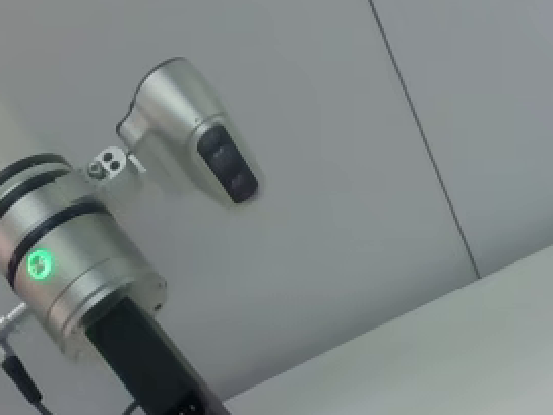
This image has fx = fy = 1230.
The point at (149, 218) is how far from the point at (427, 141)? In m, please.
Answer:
I get 0.203 metres.
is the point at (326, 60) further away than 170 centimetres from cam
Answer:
no
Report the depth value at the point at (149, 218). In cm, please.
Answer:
It's about 83.7 centimetres away.
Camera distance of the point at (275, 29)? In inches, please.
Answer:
33.0 inches.
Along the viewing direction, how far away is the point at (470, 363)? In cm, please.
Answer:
72.8 centimetres or so.
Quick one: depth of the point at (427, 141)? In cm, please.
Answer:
It's roughly 87.0 centimetres from the lens.
